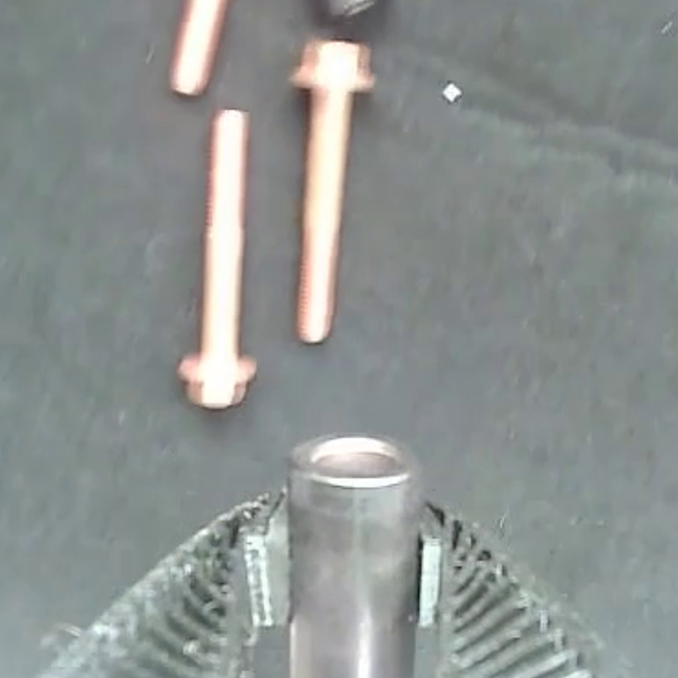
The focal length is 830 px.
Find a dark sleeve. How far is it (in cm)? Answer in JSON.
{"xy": [358, 605], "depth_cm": 11.9}
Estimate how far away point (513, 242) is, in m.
0.231
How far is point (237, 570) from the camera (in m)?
0.112
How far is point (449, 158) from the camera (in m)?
0.225
